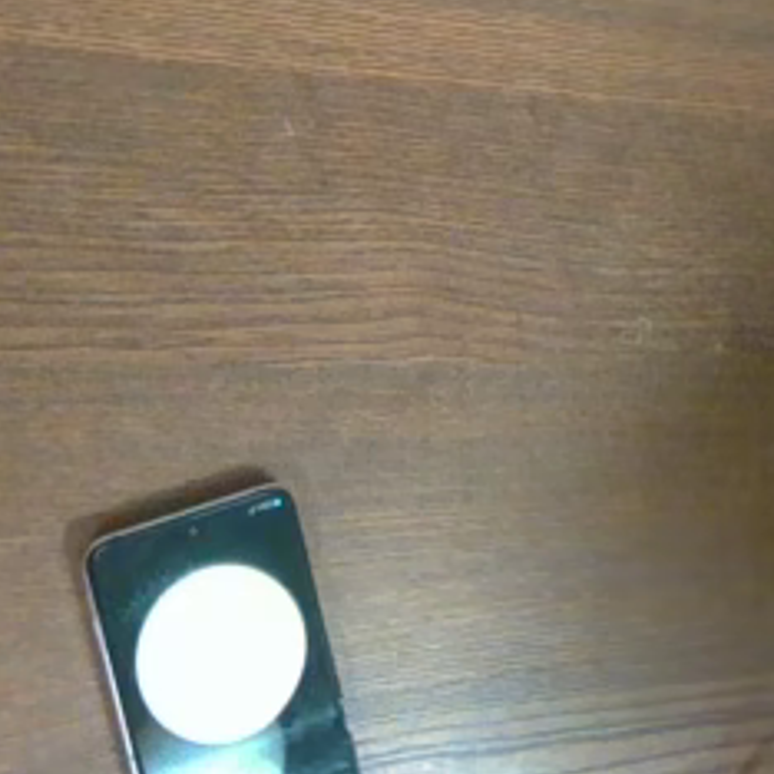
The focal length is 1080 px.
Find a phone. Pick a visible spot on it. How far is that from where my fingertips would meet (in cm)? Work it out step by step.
Where the fingertips would meet: pixel (387, 647), depth ≈ 9.5 cm
Phone: pixel (203, 590), depth ≈ 34.9 cm
Forward = object depth − fingertip depth = 34.9 − 9.5 = 25.4 cm
Right of the fingertips ≈ -6.3 cm
Down from the fingertips ≈ 7.1 cm
Total distance = √(forward² + right² + down²) = √(25.4² + (-6.3)² + 7.1²) = 27.1 cm
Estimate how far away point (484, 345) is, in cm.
40.9
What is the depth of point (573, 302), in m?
0.428
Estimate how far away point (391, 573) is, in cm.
38.3
